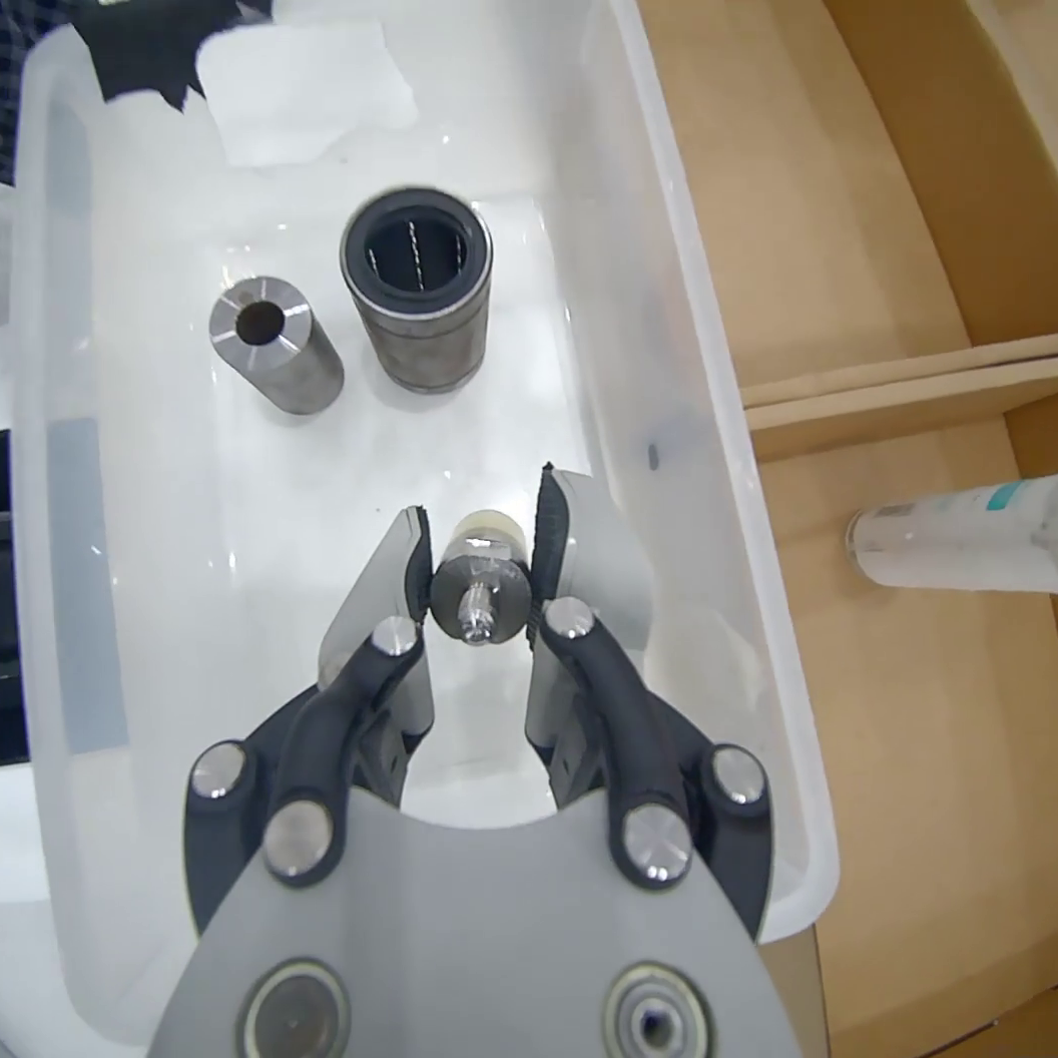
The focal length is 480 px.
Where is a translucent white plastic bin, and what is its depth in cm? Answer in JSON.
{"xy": [197, 530], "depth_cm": 21.4}
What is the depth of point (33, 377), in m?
0.123
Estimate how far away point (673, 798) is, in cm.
6.2
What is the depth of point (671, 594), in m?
0.180
